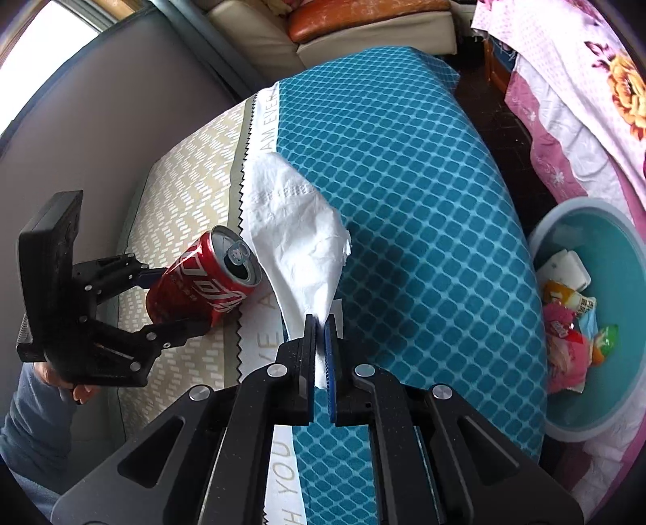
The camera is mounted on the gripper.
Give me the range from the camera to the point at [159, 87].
about 53.6 centimetres
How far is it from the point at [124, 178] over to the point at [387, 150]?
about 63.4 centimetres
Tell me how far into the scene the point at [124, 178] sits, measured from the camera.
about 46.9 centimetres
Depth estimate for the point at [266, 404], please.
about 6.3 centimetres
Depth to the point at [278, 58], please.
about 76.8 centimetres
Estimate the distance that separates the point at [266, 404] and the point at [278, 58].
about 113.6 centimetres
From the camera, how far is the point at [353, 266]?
about 18.9 centimetres
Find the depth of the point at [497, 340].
about 12.7 centimetres
